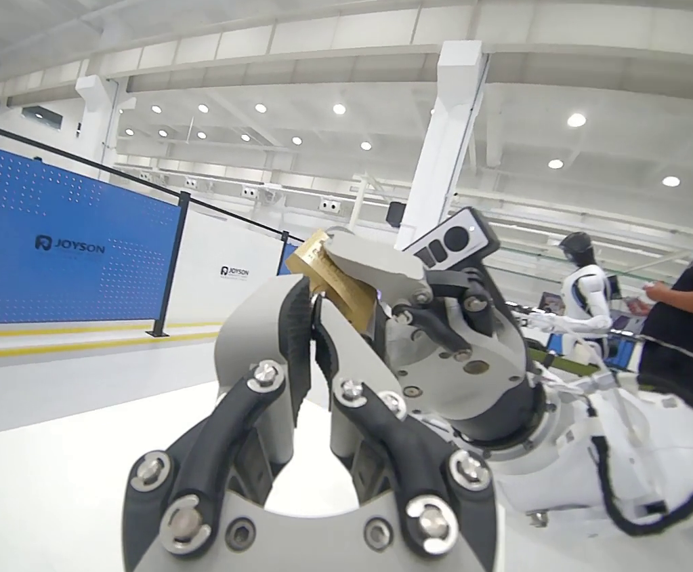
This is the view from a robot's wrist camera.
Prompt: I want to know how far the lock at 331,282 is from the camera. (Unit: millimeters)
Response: 160 mm

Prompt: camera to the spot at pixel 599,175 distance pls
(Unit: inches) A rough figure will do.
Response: 226 in

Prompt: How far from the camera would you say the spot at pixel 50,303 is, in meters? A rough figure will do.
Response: 1.68 m

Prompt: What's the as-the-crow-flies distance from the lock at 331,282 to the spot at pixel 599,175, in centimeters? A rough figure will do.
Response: 729 cm

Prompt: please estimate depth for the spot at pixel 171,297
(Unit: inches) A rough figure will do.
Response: 99 in

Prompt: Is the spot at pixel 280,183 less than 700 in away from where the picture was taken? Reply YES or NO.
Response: YES

